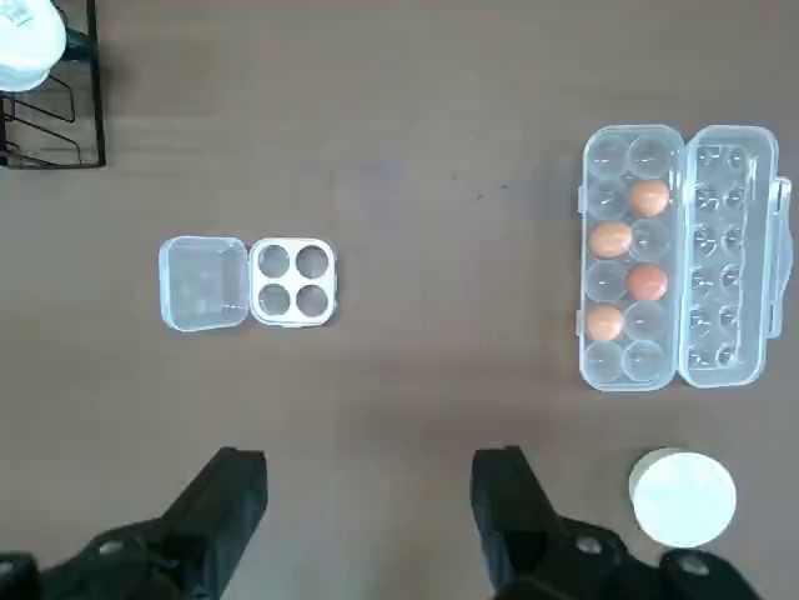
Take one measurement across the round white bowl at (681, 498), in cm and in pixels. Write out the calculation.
Physical size ≈ 12.7 cm
Edges: (629, 498), (735, 498)
Size in the image = 735 - 629 = 106 px
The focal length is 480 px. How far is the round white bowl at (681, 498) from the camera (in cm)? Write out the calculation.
Depth = focal length * physical size / size in the image = 480 * 12.7 / 106 = 57.5 cm
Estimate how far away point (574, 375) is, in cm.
60.4
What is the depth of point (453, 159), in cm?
58.4
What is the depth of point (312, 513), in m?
0.638
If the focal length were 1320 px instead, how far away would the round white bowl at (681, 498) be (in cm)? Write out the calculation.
Depth = focal length * physical size / size in the image = 1320 * 12.7 / 106 = 158.2 cm
